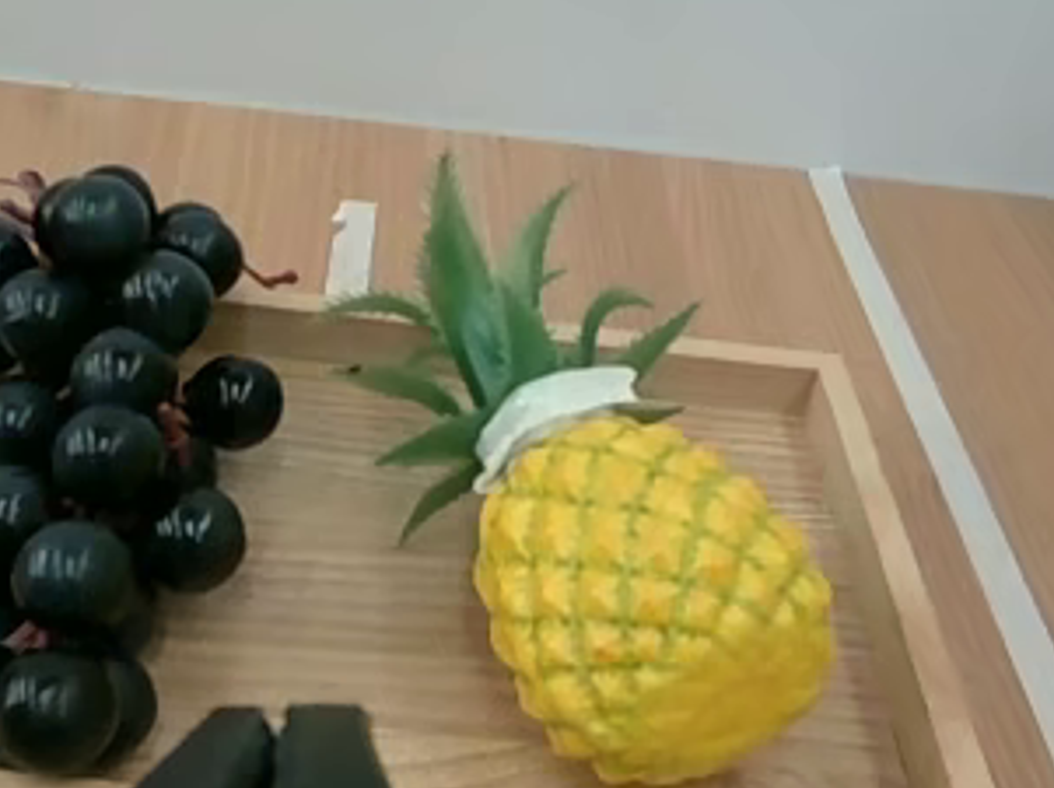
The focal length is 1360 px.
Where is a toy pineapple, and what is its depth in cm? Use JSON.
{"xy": [653, 593], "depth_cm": 22.5}
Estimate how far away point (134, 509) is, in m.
0.25
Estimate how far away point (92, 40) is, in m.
0.46
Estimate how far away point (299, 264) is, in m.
0.40
